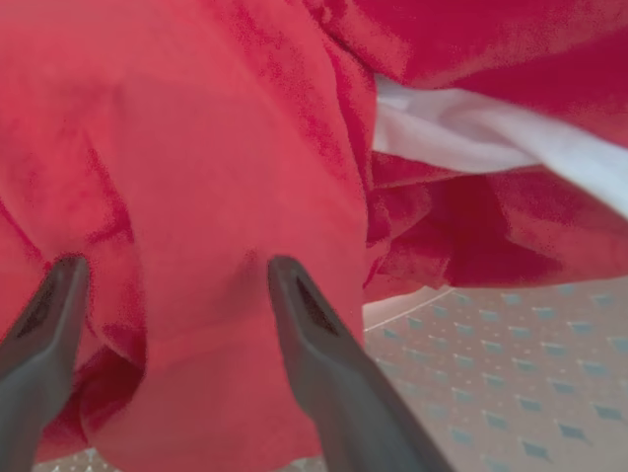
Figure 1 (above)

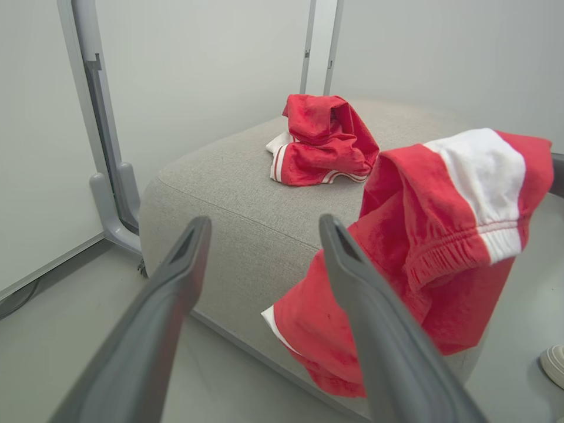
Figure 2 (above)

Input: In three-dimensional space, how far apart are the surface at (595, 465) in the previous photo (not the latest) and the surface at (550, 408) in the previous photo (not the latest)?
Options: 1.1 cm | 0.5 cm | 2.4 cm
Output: 2.4 cm
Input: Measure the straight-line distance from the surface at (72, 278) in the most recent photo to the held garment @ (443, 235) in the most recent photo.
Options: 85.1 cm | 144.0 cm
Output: 85.1 cm
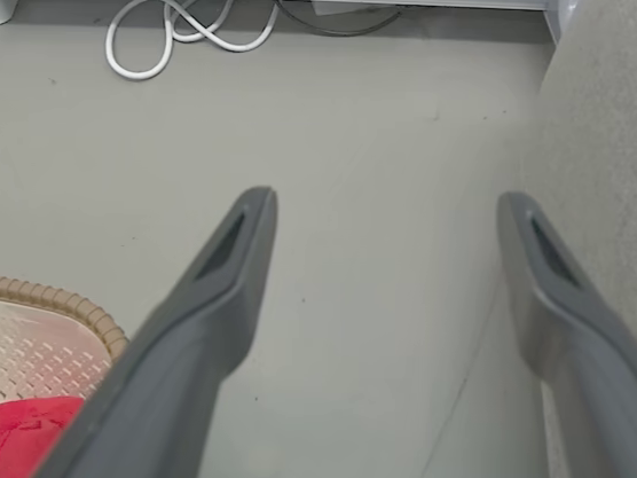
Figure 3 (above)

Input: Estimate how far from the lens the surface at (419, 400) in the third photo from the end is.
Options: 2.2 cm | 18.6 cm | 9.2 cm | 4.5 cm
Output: 18.6 cm
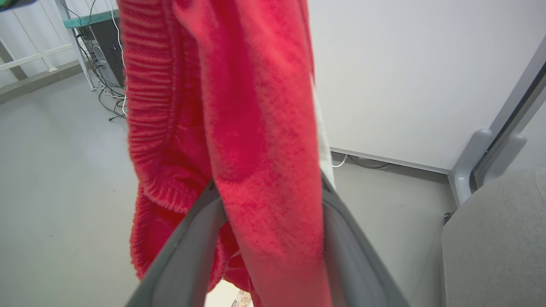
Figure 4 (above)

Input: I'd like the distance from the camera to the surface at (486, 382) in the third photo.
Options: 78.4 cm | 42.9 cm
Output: 42.9 cm
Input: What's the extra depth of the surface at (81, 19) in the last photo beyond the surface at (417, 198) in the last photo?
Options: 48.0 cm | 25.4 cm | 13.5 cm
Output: 48.0 cm
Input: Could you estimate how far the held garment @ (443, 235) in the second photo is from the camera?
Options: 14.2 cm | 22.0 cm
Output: 14.2 cm
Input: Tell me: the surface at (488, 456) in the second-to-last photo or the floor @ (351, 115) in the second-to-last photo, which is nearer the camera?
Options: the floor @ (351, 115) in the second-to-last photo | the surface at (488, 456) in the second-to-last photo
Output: the surface at (488, 456) in the second-to-last photo
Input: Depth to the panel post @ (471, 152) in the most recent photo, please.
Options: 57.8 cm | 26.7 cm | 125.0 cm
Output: 57.8 cm
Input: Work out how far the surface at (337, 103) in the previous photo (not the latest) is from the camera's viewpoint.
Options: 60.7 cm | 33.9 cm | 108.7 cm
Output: 60.7 cm
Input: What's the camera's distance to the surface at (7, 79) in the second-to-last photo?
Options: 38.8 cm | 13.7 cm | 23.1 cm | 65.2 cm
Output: 65.2 cm
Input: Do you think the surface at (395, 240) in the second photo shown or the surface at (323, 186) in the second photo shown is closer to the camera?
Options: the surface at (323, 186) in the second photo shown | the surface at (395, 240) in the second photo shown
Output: the surface at (395, 240) in the second photo shown
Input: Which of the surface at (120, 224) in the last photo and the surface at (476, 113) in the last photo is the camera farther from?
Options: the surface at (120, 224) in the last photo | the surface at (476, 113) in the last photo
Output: the surface at (120, 224) in the last photo
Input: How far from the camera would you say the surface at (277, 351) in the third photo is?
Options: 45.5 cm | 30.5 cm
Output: 45.5 cm
